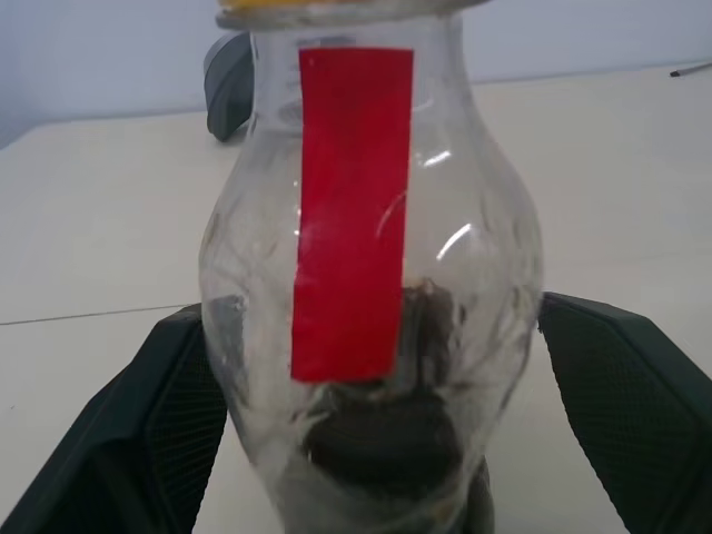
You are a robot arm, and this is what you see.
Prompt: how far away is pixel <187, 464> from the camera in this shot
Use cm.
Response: 6.8

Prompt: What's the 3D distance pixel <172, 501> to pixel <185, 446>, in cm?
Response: 0.8

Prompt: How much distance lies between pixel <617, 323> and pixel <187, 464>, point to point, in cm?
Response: 7.4

